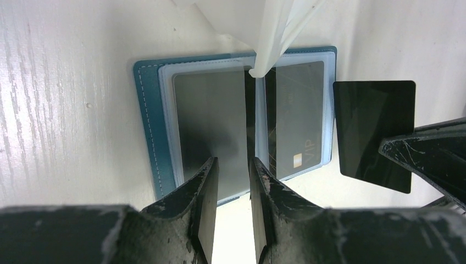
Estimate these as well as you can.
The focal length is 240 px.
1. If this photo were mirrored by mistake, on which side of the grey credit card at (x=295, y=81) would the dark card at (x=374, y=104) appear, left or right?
left
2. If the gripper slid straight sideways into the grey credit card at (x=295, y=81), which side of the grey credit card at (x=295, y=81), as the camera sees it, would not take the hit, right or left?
right
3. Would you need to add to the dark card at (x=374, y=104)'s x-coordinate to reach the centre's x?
no
